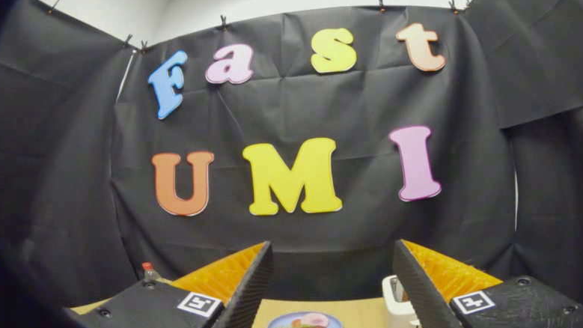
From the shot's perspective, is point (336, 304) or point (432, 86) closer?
point (336, 304)

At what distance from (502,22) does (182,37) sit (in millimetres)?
1556

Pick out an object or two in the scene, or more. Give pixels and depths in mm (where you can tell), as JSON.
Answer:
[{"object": "white toaster", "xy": [401, 311], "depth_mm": 363}, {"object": "small bottle", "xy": [150, 271]}]

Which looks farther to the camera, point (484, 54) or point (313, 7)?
point (313, 7)

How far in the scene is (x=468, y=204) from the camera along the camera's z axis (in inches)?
27.01

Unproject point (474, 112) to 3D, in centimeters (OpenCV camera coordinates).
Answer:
(66.8, -20.3, 67.9)

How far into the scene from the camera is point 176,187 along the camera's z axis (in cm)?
95.5

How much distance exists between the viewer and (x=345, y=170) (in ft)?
2.726

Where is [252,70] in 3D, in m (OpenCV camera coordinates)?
(-0.184, -0.455, 0.970)

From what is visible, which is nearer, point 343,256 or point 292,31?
point 343,256

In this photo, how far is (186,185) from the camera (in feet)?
3.110

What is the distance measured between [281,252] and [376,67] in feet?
2.940

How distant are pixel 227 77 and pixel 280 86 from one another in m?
0.267

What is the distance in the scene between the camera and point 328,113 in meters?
0.867

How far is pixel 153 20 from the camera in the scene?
134.8 centimetres

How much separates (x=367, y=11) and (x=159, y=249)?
5.301 feet

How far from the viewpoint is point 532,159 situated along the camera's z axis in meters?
0.495

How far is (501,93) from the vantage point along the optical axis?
1.932ft
